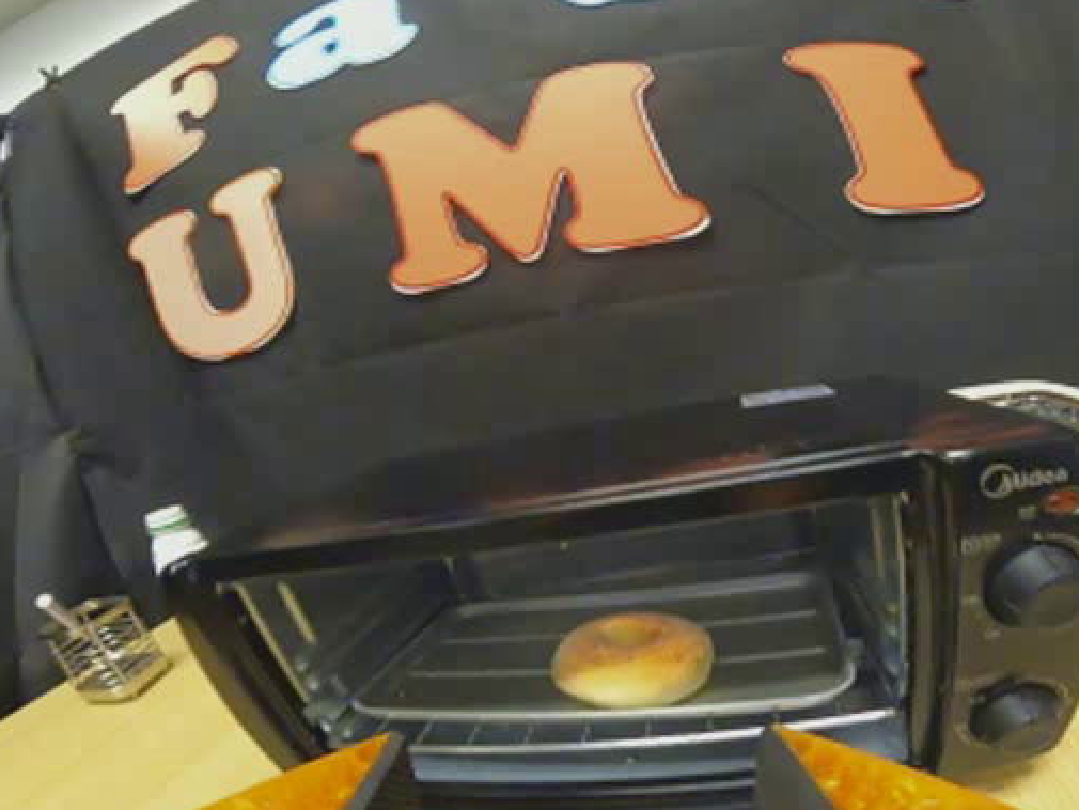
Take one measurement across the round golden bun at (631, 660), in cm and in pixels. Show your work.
Physical size ≈ 7.3 cm
Endpoints: (552, 660), (712, 660)
Size in pixels = 712 - 552 = 160 px
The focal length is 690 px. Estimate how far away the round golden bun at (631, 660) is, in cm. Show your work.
Depth = focal length × physical size / size in pixels = 690 × 7.3 / 160 = 31.5 cm
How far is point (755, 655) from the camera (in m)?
0.298
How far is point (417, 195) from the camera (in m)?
0.715
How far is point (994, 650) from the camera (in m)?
0.193
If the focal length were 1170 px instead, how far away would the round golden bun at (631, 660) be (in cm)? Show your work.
Depth = focal length × physical size / size in pixels = 1170 × 7.3 / 160 = 53.4 cm
